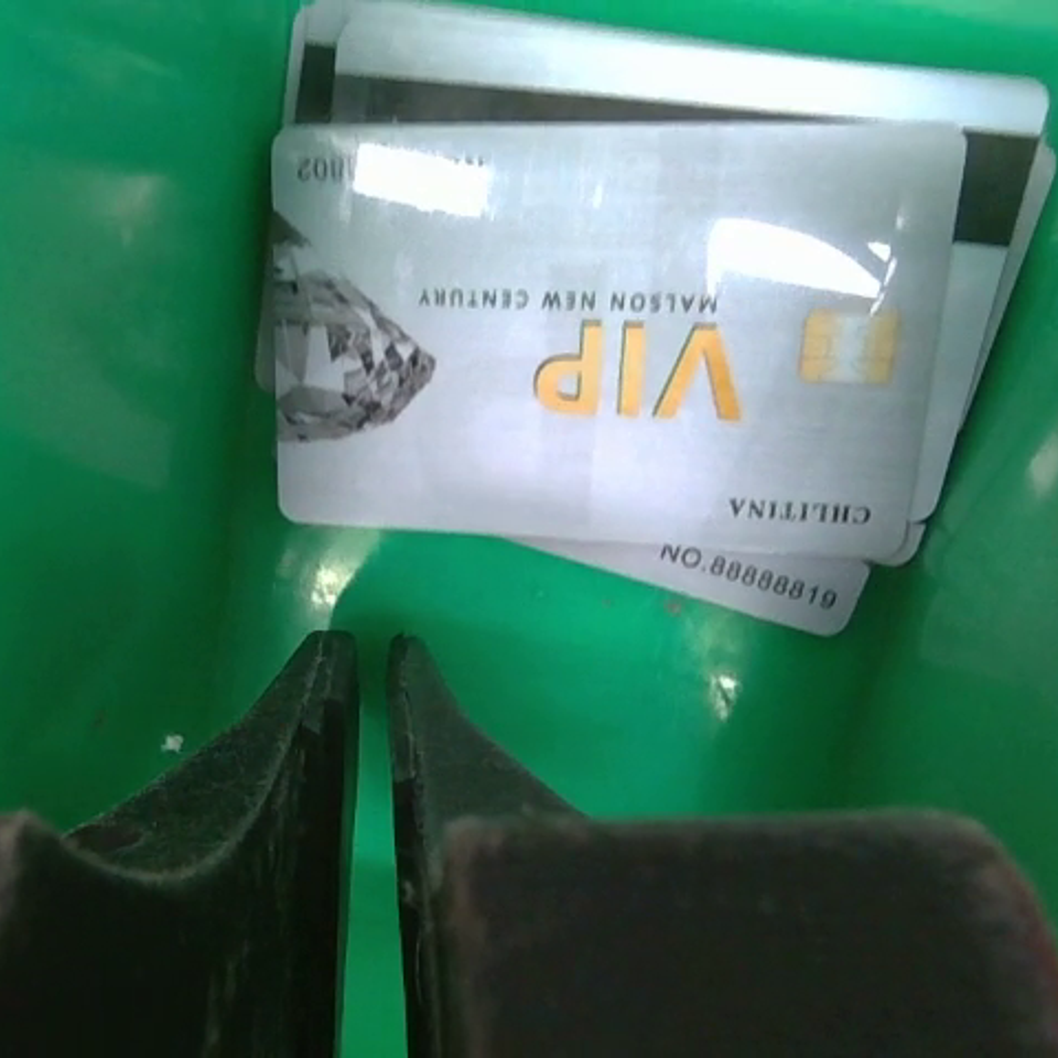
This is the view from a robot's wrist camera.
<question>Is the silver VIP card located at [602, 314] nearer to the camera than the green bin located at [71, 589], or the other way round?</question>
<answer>The green bin sits closer.</answer>
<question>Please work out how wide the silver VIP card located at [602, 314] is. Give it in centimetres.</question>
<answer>Around 5.4cm across.</answer>
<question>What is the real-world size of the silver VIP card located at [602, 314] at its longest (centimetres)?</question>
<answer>It comes to about 8.6cm.</answer>
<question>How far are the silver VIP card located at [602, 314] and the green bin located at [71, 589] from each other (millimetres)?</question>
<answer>75mm or so.</answer>
